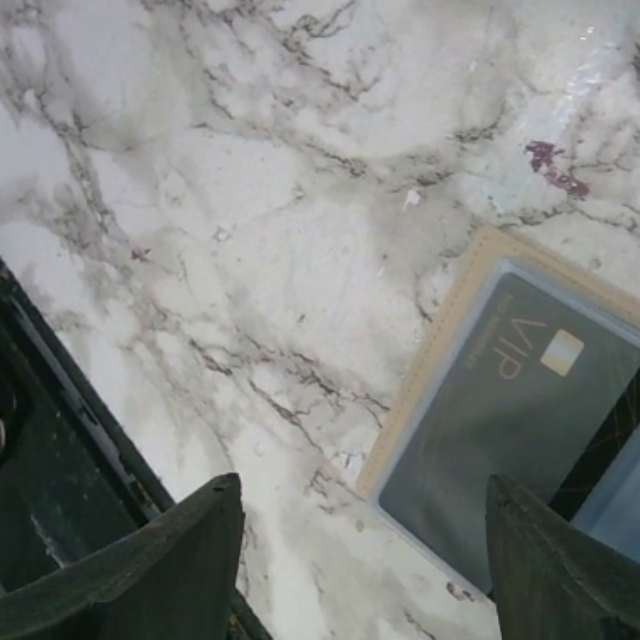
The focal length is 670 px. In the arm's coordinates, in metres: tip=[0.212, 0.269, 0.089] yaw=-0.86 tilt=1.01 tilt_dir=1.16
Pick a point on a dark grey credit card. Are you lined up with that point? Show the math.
Dark grey credit card: at (543, 396)
Spot straight below the gripper: (488, 466)
Gap right in the picture ≈ 0.018 m
Gap up in the picture ≈ 0.020 m
Picture right, in the arm's axes = (cos(yaw), sin(yaw)) = (cos(-0.86), sin(-0.86)) = (0.652, -0.758)
Picture up, in the arm's axes = (-sin(yaw), cos(yaw)) = (0.758, 0.652)
Move = gap right * picture right + gap up * picture up = 0.018 * (0.652, -0.758) + 0.020 * (0.758, 0.652) = (0.027, -0.001) m
Goal = tip + move = (0.212, 0.269) + (0.027, -0.001) = (0.239, 0.268) m
Length of the move = sqrt(0.027^2 + (-0.001)^2) = 0.027 m
Lined up (within 0.02 m)? 0.027 >= 0.02, so no
